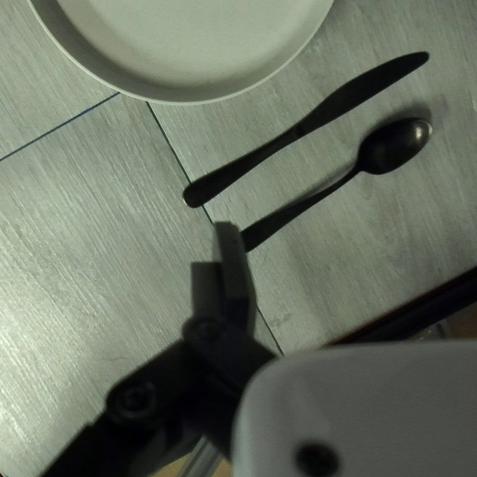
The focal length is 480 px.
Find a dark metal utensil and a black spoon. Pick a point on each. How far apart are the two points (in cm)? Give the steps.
Dark metal utensil: at (378, 78), depth ≈ 40.6 cm
Black spoon: at (395, 141), depth ≈ 40.2 cm
Gap across the image ≈ 5.6 cm
Depth gap = 40.6 - 40.2 = 0.4 cm
Straight-line distance = sqrt(gap across the image^2 + depth gap^2) = sqrt(5.6^2 + 0.4^2) = 5.6 cm
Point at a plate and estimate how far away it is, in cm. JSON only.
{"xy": [181, 52], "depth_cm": 38.3}
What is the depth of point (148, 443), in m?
0.10
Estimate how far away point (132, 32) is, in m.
0.38
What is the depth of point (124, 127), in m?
0.40
